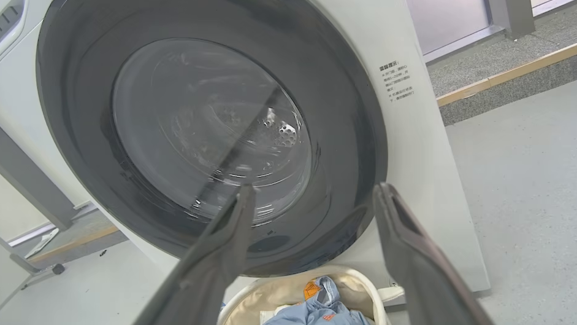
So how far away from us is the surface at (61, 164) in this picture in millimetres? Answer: 493
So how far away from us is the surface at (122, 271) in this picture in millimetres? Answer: 1282
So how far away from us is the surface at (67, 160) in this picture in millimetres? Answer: 462
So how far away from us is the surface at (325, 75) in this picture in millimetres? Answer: 304
